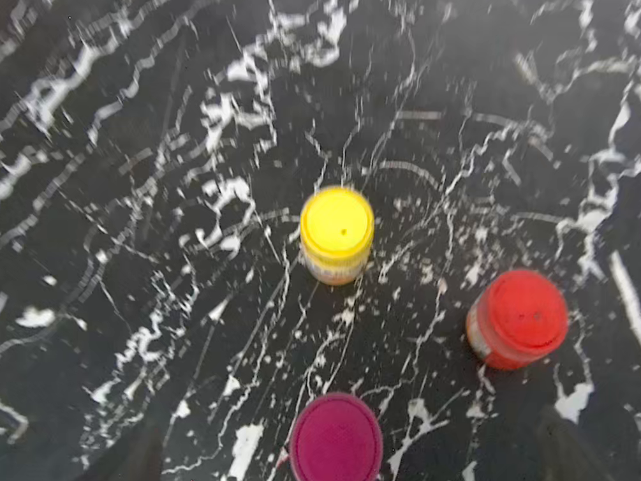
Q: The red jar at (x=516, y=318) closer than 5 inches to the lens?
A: no
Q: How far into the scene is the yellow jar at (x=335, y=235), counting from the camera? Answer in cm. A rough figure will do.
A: 19 centimeters
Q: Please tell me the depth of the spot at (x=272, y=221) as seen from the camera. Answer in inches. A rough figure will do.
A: 9 inches
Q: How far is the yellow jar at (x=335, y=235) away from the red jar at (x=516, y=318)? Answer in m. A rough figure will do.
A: 0.08 meters
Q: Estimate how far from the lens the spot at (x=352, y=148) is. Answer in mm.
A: 244 millimeters
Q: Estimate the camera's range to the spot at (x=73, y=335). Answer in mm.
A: 210 millimeters
